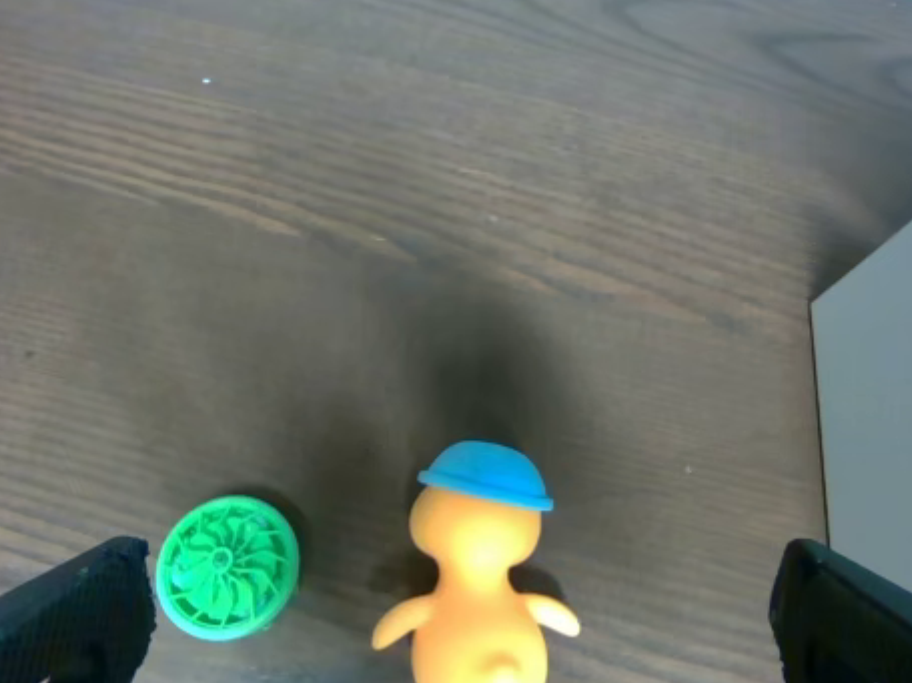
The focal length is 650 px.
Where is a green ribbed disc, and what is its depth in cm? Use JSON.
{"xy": [227, 569], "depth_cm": 24.1}
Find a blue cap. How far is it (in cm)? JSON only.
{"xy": [488, 473], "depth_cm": 24.9}
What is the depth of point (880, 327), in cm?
29.2
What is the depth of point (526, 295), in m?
0.342
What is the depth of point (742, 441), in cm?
32.0
